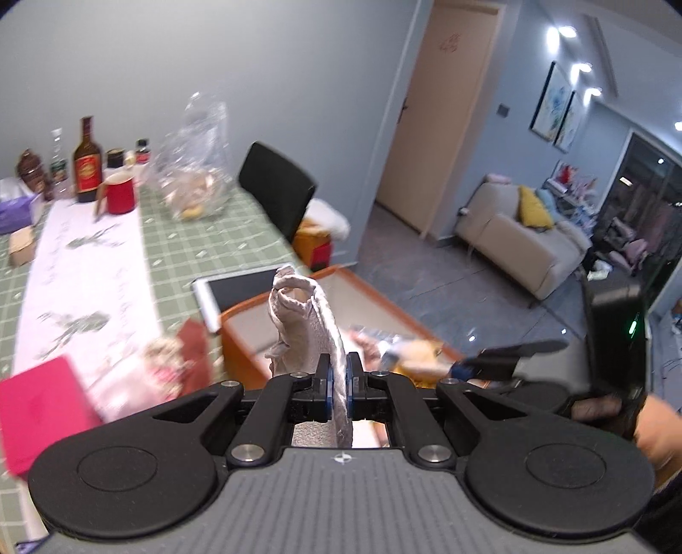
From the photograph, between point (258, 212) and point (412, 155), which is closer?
point (258, 212)

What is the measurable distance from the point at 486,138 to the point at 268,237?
7.320 feet

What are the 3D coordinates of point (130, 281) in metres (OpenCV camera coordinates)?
(-0.400, -0.007, 0.505)

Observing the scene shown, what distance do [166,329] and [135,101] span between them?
0.780 meters

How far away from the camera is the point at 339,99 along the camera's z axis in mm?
1185

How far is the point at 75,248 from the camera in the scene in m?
0.523

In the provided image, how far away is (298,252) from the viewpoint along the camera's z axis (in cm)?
114.8

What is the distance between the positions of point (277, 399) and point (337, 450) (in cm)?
2.9

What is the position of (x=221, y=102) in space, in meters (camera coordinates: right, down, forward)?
(-0.394, -0.596, 0.864)

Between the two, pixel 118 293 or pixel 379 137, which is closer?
pixel 118 293

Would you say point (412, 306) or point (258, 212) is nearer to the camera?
point (258, 212)

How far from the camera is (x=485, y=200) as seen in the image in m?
2.451

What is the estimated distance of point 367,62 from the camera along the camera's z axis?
3.691ft

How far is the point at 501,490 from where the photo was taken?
44 millimetres

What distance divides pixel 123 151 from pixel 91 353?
715 millimetres

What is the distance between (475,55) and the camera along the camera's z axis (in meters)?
1.815

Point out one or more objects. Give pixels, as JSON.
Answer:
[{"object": "red box", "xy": [39, 409]}, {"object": "tablet", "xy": [239, 294]}, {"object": "orange box", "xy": [239, 337]}]

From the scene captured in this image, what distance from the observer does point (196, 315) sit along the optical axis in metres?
0.490
